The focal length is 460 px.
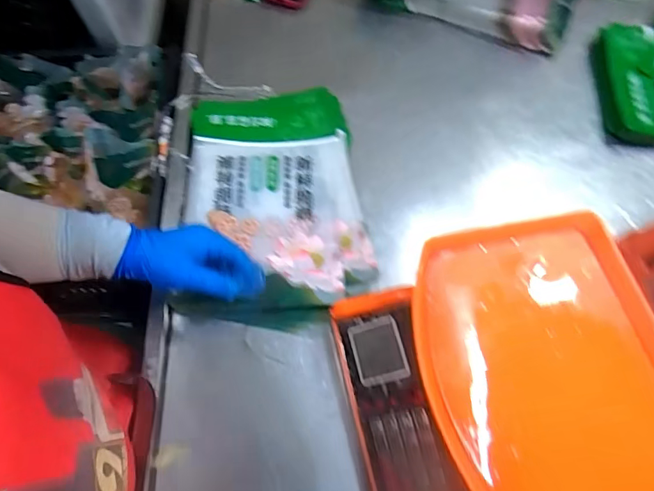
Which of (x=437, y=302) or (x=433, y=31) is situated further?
(x=433, y=31)

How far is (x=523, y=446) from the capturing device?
428 millimetres

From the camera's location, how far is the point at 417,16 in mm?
765

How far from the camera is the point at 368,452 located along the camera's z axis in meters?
0.49

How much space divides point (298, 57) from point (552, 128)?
0.43 m

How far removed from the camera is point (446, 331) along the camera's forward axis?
18.41 inches

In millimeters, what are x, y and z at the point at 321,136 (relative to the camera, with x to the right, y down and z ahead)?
(-12, -155, 653)

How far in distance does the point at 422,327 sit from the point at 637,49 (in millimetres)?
592

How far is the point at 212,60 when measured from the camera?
33.43 inches

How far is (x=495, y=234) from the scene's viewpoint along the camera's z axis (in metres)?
0.50

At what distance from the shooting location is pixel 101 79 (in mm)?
680

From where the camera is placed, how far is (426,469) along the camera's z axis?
18.18 inches

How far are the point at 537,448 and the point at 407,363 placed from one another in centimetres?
12.7

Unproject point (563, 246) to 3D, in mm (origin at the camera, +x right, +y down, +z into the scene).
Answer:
(234, 0, 503)

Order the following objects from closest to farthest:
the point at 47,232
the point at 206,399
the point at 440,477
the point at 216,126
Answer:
the point at 47,232 < the point at 440,477 < the point at 206,399 < the point at 216,126

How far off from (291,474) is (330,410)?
7.8 centimetres

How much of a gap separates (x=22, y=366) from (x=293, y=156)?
0.47 m

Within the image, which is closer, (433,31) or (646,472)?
(646,472)

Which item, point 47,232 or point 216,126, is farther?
point 216,126

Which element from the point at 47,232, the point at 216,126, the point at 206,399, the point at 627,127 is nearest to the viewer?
the point at 47,232

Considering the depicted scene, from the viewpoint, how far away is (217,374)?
0.54m

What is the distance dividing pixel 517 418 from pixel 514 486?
5.5cm

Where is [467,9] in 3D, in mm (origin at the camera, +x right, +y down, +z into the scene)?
(218, -376, 754)
